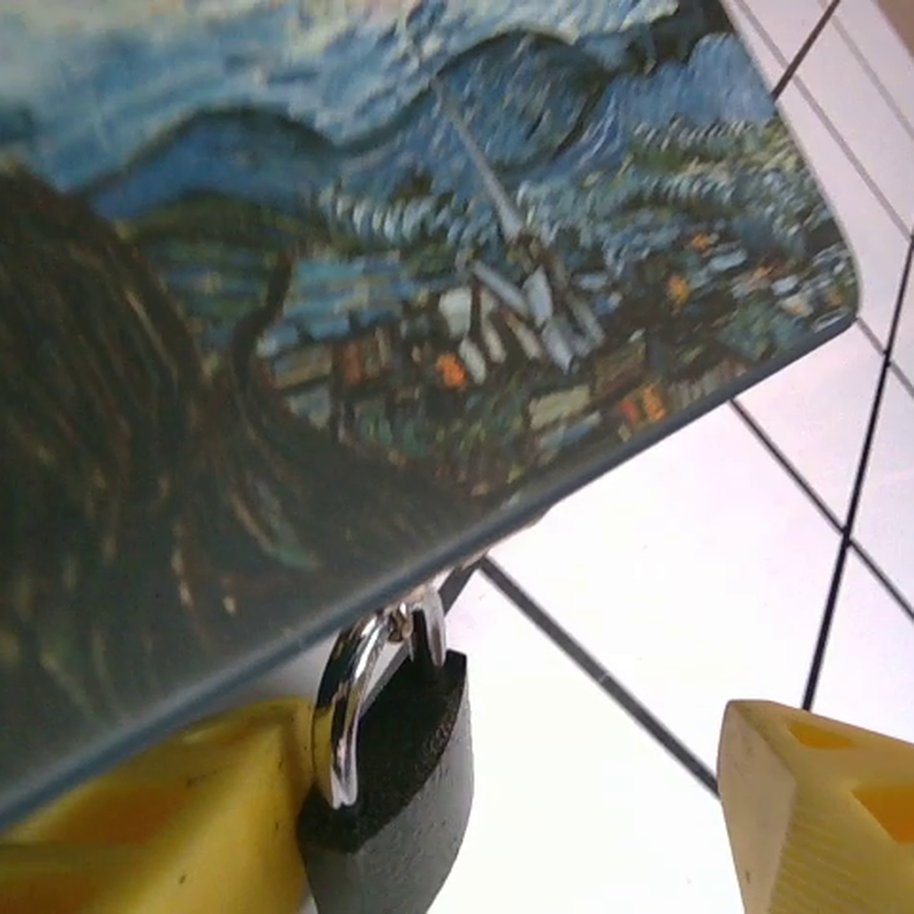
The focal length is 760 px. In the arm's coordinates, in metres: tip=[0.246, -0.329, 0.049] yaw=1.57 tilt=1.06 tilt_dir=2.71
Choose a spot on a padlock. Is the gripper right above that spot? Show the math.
Padlock: pixel (387, 808)
Spot straight below the gripper: (478, 741)
Error right in the image ≈ -0.017 m
Error up in the image ≈ -0.008 m
Image right, in the arm's axes = (cos(yaw), sin(yaw)) = (cos(1.57), sin(1.57)) = (0.001, 1.000)
Image up, in the arm's axes = (-sin(yaw), cos(yaw)) = (-1.000, 0.001)
Move = error right · image right + error up · image up = -0.017 · (0.001, 1.000) + (-0.008) · (-1.000, 0.001) = (0.008, -0.017) m
Goal = tip + move = (0.246, -0.329) + (0.008, -0.017) = (0.254, -0.346) m
Distance to move = √(0.008² + (-0.017)²) = 0.019 m
Lined up (within 0.02 m)? 0.019 < 0.02, so yes
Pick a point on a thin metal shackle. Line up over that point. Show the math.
Thin metal shackle: pixel (357, 648)
Spot straight below the gripper: (478, 741)
Error right in the image ≈ -0.022 m
Error up in the image ≈ 0.009 m
Image right, in the arm's axes = (cos(yaw), sin(yaw)) = (cos(1.57), sin(1.57)) = (0.001, 1.000)
Image up, in the arm's axes = (-sin(yaw), cos(yaw)) = (-1.000, 0.001)
Move = error right · image right + error up · image up = -0.022 · (0.001, 1.000) + 0.009 · (-1.000, 0.001) = (-0.009, -0.022) m
Goal = tip + move = (0.246, -0.329) + (-0.009, -0.022) = (0.237, -0.351) m
Distance to move = √((-0.009)² + (-0.022)²) = 0.024 m
Already lined up (within 0.02 m)? 0.024 ≥ 0.02, so no
